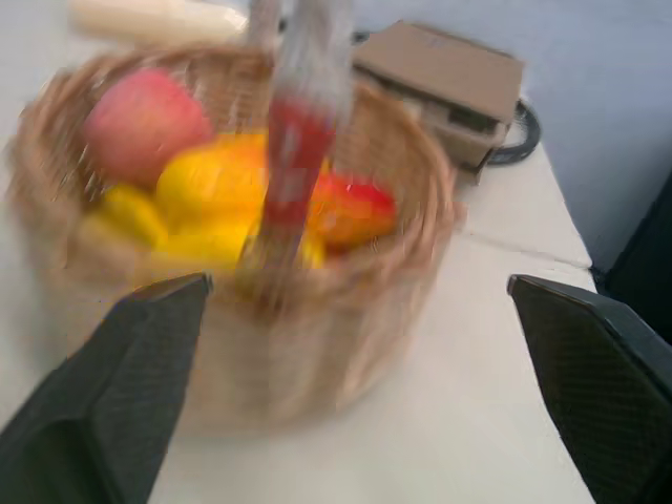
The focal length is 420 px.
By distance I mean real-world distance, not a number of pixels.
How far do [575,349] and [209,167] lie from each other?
172 mm

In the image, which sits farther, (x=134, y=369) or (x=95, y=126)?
(x=95, y=126)

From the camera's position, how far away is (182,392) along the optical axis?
0.08m

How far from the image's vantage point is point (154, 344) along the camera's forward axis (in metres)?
0.07

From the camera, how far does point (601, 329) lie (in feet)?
0.23

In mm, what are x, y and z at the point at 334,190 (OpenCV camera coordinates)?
(2, -31, 220)

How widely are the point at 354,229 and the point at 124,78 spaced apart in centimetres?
14.3

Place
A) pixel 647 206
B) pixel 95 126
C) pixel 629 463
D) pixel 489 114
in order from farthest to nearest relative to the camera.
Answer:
1. pixel 647 206
2. pixel 489 114
3. pixel 95 126
4. pixel 629 463

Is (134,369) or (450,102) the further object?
(450,102)

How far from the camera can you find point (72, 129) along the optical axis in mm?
200

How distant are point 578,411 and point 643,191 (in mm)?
940

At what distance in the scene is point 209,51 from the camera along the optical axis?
9.93 inches

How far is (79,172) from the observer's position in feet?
0.68

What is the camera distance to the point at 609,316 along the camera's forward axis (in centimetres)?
7.0

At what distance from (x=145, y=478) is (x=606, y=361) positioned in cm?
7.7

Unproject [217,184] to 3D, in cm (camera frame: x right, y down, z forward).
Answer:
(-5.3, -3.1, 19.6)

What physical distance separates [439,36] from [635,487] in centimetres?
62.7

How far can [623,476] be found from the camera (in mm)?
63

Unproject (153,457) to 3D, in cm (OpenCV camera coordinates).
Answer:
(-3.0, 3.5, 6.9)

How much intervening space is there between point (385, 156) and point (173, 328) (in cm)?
20.0

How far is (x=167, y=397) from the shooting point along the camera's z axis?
0.07 m

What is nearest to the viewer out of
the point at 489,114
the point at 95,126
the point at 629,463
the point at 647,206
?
the point at 629,463

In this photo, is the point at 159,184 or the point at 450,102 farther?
the point at 450,102
